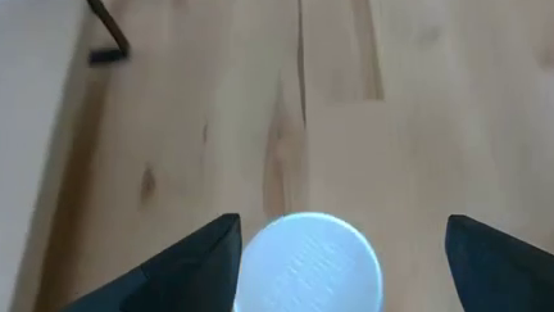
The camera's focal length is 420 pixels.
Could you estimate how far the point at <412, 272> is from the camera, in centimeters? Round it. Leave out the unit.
19

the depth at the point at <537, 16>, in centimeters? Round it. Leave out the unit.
24

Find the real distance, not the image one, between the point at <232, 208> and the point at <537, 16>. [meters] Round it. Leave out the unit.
0.21

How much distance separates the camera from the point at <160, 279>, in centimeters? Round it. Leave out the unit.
7

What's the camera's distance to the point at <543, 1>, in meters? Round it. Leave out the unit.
0.24

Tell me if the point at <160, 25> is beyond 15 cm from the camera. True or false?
True

